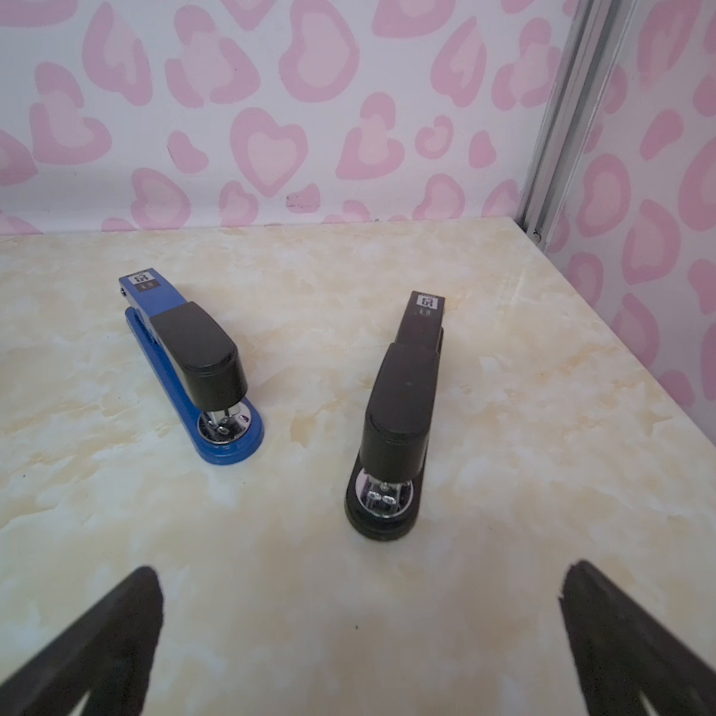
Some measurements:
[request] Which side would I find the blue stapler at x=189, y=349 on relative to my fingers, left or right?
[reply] Left
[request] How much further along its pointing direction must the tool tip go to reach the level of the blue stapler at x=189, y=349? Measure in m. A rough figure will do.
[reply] 0.11m
